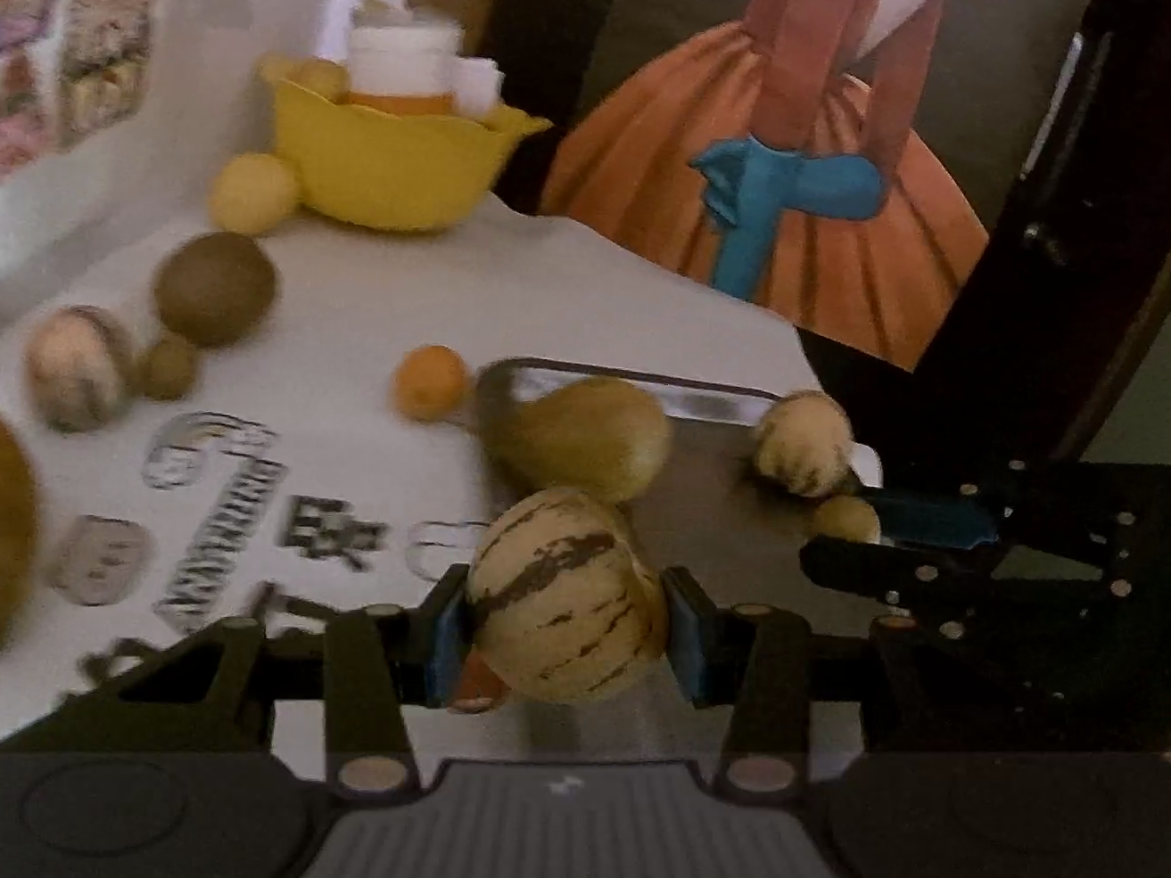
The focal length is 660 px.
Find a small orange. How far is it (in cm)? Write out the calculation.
Location: (432, 381)
Edge pixels: (391, 384), (471, 384)
Apparent size = 471 - 391 = 80 px
Actual size: about 3.7 cm
Distance from the camera = focal length * actual size / apparent size = 660 * 3.7 / 80 = 30.5 cm
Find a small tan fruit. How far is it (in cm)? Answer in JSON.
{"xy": [846, 517], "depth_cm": 21.8}
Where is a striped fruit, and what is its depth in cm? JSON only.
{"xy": [79, 365], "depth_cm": 20.0}
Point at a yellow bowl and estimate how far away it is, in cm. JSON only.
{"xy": [391, 160], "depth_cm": 40.0}
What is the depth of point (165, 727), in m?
0.061
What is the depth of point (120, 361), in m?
0.217
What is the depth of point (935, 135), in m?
0.718
